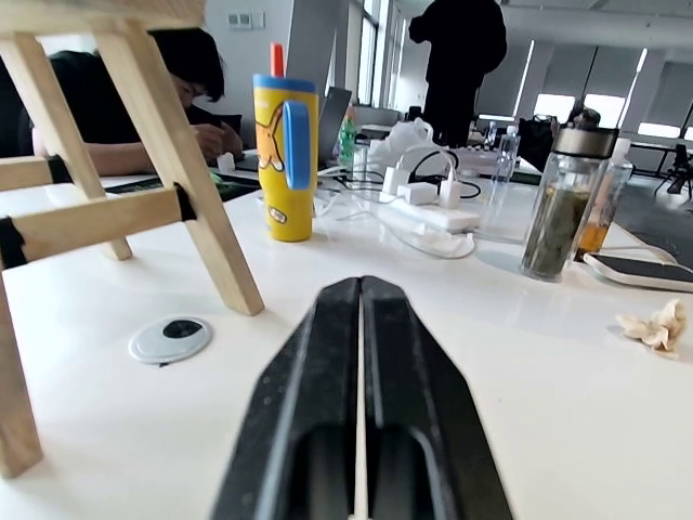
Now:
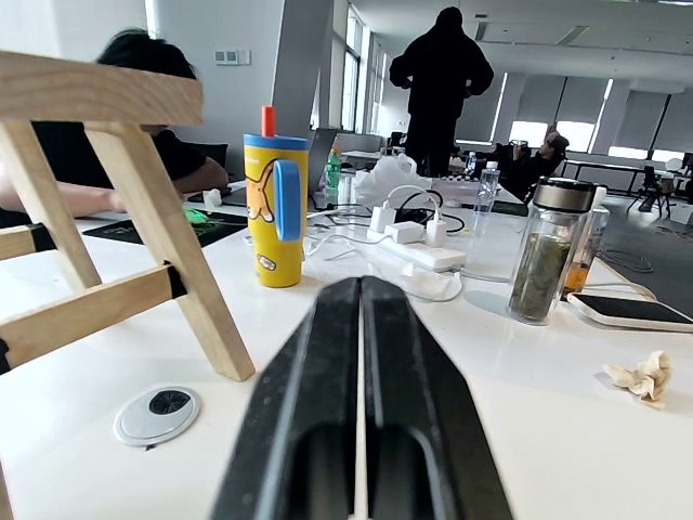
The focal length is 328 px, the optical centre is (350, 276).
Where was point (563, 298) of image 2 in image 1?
[579, 258]
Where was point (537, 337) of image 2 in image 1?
[550, 293]
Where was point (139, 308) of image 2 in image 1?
[150, 227]
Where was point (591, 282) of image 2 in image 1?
[609, 245]
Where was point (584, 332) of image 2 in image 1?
[599, 289]
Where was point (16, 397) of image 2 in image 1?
[36, 321]
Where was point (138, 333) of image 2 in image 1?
[154, 272]
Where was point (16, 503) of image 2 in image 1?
[33, 406]
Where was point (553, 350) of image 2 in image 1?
[565, 303]
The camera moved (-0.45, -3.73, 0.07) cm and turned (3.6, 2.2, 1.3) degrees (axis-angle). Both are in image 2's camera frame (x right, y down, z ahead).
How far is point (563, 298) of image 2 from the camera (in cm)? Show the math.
In image 1: (579, 258)
Lens distortion: small
Without the rotation = (579, 258) rotated by (-3.6, -2.2, -1.3) degrees = (560, 274)
Disparity in y = 274 - 298 = -24 px
Pixels from centre = 274 - 276 = -2 px
Depth = (focal length * move down - pixels from centre * move ahead) / disparity = (328 * (-3.73) - (-2) * 0.07) / (-24) = (-1223.44 - (-0.14)) / (-24) = -1223.3 / (-24) = 51.0 cm
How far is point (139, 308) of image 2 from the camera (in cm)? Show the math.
In image 1: (150, 227)
Lens distortion: small
Without the rotation = (150, 227) rotated by (-3.6, -2.2, -1.3) degrees = (133, 252)
Disparity in y = 252 - 308 = -56 px
Pixels from centre = 252 - 276 = -24 px
Depth = (focal length * move down - pixels from centre * move ahead) / disparity = (328 * (-3.73) - (-24) * 0.07) / (-56) = (-1223.44 - (-1.68)) / (-56) = -1221.76 / (-56) = 21.8 cm
